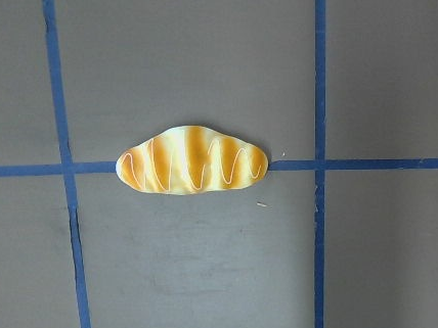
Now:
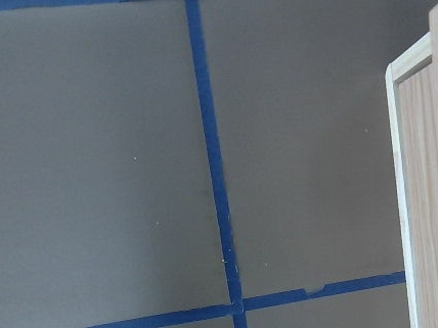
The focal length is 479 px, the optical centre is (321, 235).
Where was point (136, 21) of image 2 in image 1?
out of view
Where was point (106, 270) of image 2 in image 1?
out of view
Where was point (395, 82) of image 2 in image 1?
out of view
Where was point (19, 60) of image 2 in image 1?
out of view
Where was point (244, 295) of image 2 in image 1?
out of view
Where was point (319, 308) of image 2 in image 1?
out of view
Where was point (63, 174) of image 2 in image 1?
out of view
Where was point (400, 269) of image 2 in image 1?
out of view
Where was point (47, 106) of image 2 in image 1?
out of view
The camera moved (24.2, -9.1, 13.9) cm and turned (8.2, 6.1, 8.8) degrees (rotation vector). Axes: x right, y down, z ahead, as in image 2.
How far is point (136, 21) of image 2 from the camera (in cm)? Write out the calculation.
Match in image 1: out of view, so can't triangulate
Depth by eye ≈ 34.3 cm
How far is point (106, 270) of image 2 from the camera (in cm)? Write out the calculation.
Match in image 1: out of view, so can't triangulate
Depth by eye ≈ 35.4 cm
